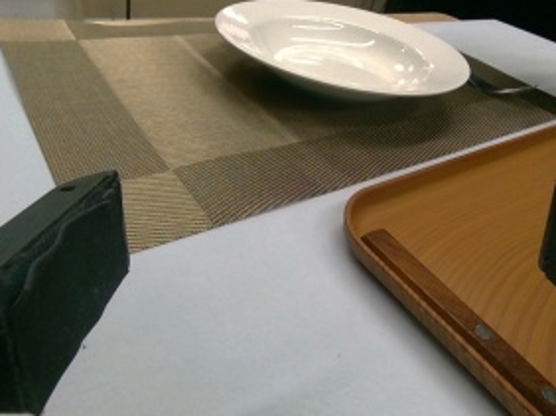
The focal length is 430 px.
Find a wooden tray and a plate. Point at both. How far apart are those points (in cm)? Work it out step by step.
Wooden tray: pixel (446, 225), depth ≈ 22.8 cm
Plate: pixel (338, 48), depth ≈ 41.6 cm
Offset in the image plane ≈ 15.6 cm
Depth offset = 41.6 − 22.8 = 18.8 cm
Total distance = √(offset in the image plane² + depth offset²) = √(15.6² + 18.8²) = 24.4 cm
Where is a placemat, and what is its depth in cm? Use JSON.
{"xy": [152, 105], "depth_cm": 28.9}
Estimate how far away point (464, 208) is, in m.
0.244
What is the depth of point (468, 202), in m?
0.249
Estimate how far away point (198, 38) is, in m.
0.408
